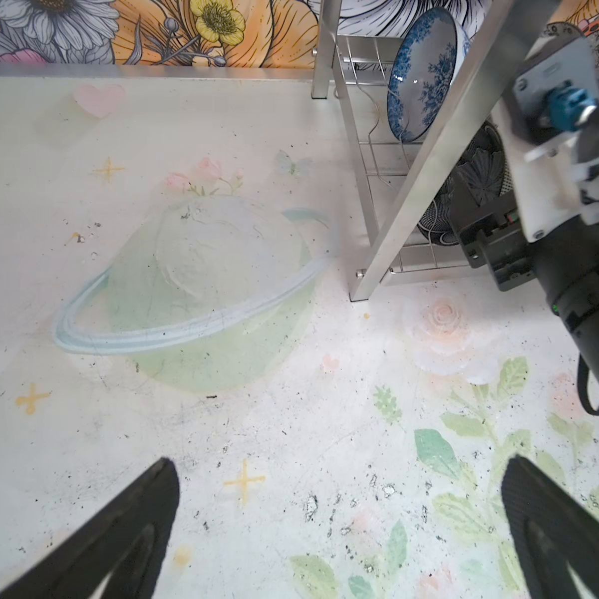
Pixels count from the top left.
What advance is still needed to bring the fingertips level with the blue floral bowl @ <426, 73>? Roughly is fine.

about 40cm

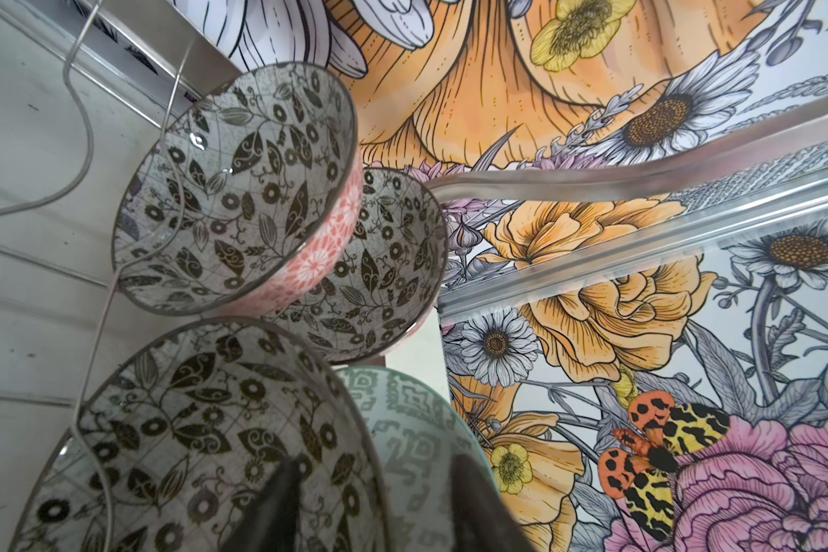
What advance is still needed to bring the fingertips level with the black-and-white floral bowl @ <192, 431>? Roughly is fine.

about 3cm

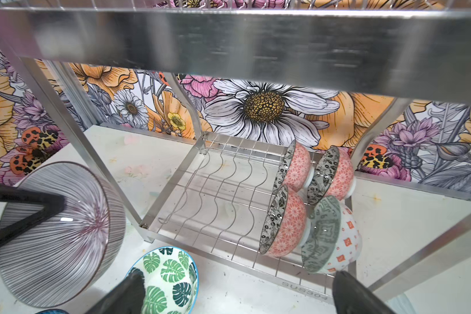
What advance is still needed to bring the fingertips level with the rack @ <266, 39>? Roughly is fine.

about 5cm

